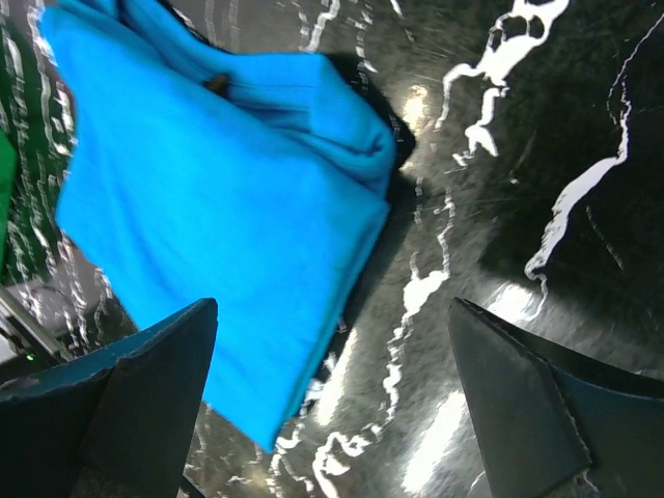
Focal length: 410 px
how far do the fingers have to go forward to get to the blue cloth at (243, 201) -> 5.9 cm.
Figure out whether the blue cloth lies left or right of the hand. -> Left.
